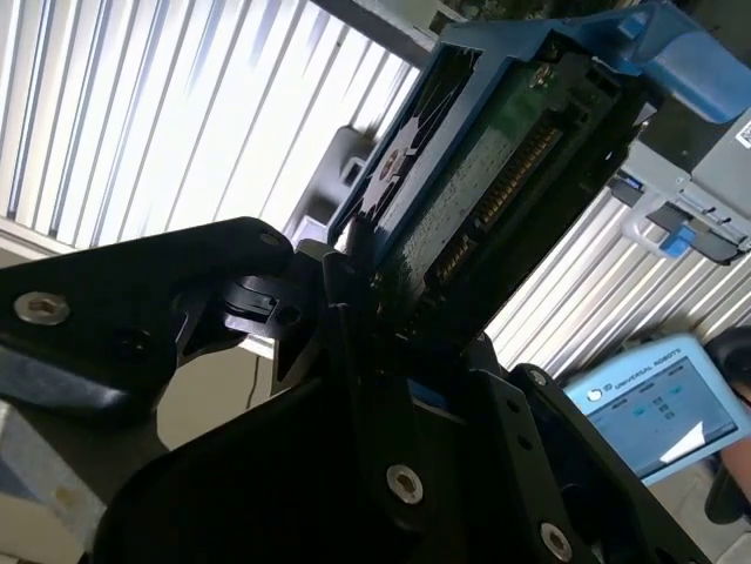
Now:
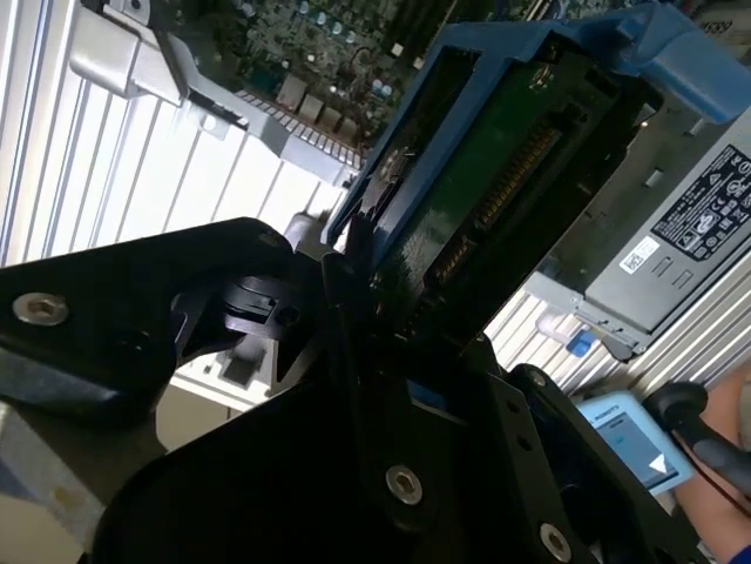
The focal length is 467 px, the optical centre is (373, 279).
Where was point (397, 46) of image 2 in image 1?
out of view
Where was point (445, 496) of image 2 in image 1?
on the gripper
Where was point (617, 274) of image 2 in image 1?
[730, 151]
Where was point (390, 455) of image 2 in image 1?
on the gripper
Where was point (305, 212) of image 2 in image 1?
[350, 125]
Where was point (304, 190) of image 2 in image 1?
[350, 99]
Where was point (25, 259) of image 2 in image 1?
[41, 182]
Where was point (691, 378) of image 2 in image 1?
out of view
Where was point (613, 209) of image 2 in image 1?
hidden
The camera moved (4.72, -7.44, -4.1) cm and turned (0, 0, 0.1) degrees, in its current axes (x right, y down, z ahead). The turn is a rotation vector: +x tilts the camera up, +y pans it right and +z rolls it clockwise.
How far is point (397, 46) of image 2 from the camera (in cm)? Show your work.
Match in image 1: out of view, so can't triangulate
Depth by eye ≈ 37.3 cm
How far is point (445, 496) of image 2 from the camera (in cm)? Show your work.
Match in image 1: it moves with the camera, so can't triangulate
Depth by eye ≈ 7.7 cm
